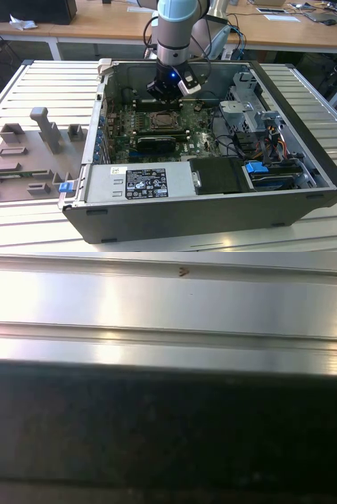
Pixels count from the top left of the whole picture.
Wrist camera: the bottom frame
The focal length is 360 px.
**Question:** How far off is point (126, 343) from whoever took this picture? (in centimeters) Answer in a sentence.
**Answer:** Along the camera's viewing axis, point (126, 343) is 20.4 centimeters out.

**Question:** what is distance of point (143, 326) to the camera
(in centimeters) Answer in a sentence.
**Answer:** The camera sees point (143, 326) at a depth of 20.6 centimeters.

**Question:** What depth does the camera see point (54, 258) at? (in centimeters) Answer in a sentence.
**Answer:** In camera coordinates, point (54, 258) has a depth of 21.2 centimeters.

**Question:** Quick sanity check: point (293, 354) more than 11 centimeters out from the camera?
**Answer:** yes

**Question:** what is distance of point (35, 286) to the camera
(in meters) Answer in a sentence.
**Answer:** Relative to the camera, point (35, 286) sits at a depth of 0.213 meters.

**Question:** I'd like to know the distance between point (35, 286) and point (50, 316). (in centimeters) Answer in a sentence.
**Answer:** The vector from point (35, 286) to point (50, 316) has a length of 2.0 centimeters.

